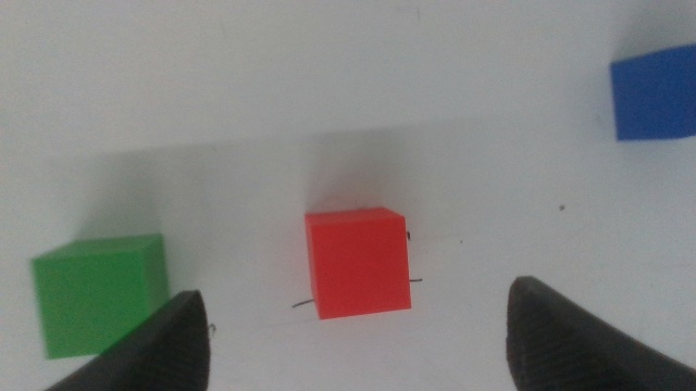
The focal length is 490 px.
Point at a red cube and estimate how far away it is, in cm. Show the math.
Location: (358, 261)
Edges: (310, 267), (408, 257)
Span in pixels = sqrt((408 - 310)**2 + (267 - 257)**2) = 99 px
Actual span ~ 4.8 cm
Distance = focal length * actual span / span in pixels = 490 * 4.8 / 99 = 23.8 cm
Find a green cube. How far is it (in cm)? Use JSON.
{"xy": [101, 293], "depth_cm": 23.2}
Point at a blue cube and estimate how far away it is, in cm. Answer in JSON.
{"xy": [653, 91], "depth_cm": 29.8}
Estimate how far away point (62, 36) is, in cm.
26.7
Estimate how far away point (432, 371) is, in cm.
31.4
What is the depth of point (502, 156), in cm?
31.4
